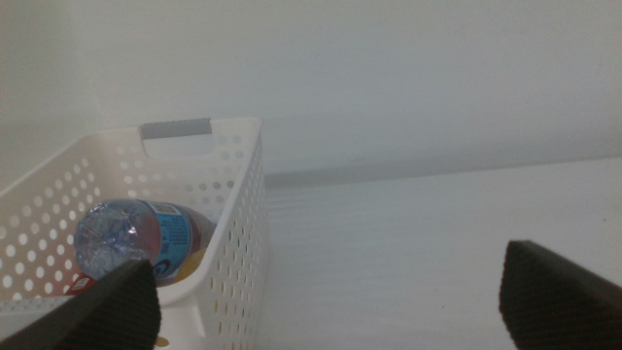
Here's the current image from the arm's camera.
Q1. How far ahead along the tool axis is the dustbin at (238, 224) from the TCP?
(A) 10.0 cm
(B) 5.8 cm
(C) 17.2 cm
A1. (C)

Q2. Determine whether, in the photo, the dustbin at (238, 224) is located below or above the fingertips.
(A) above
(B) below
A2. (A)

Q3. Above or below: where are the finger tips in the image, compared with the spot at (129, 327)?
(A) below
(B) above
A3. (B)

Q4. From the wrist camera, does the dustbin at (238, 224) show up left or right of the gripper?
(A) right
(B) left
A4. (B)

